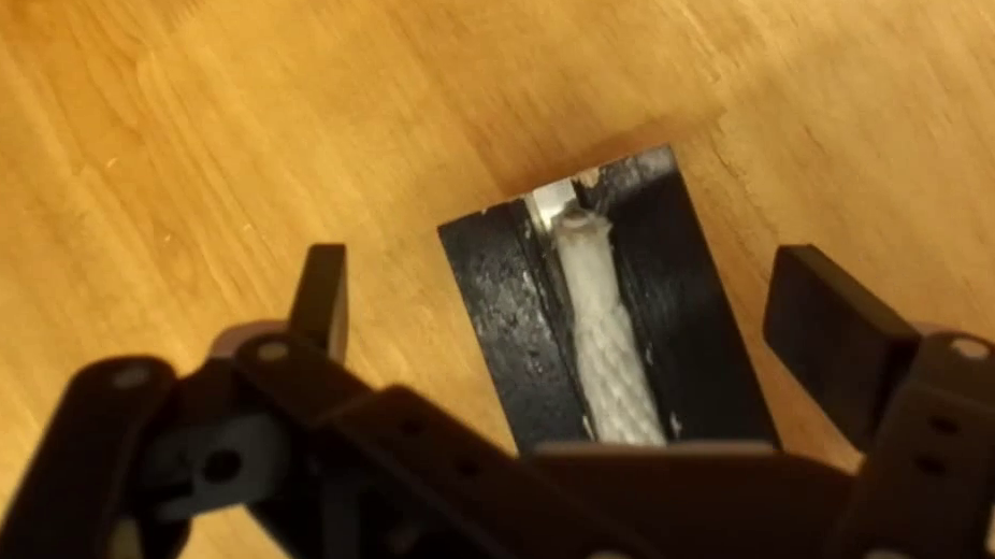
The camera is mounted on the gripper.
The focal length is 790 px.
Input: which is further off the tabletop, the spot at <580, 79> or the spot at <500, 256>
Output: the spot at <500, 256>
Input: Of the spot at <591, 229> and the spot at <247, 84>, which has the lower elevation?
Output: the spot at <247, 84>
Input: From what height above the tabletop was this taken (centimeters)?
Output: about 27.3 centimeters
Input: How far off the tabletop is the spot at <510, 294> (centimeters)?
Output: about 5.6 centimeters
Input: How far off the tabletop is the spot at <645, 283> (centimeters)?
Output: about 5.8 centimeters
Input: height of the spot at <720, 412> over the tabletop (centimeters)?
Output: about 5.6 centimeters
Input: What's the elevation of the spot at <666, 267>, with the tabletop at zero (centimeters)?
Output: about 5.7 centimeters
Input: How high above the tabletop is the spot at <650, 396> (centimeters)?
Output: about 5.7 centimeters
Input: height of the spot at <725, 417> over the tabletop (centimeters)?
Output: about 5.6 centimeters
